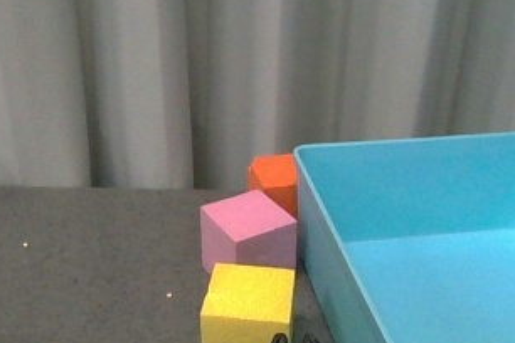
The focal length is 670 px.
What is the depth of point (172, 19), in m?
0.635
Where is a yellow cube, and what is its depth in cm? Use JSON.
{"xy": [248, 298], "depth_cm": 45.7}
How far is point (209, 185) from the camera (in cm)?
77.0
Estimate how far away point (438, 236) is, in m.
0.637
